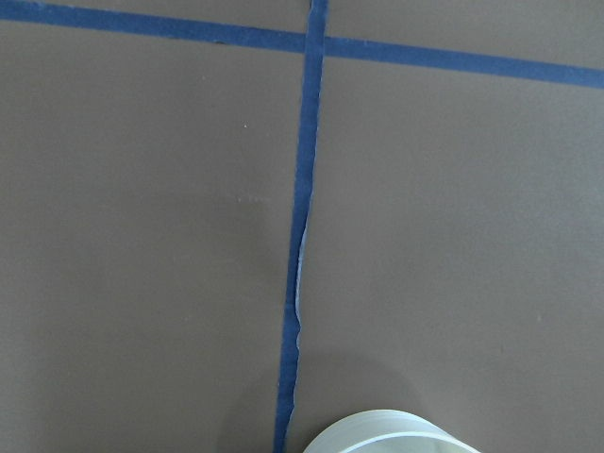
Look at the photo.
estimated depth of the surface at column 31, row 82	21.6 centimeters
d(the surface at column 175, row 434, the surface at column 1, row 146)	17.4 centimeters
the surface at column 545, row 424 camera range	26.1 centimeters
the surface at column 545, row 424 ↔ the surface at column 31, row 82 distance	34.0 centimeters
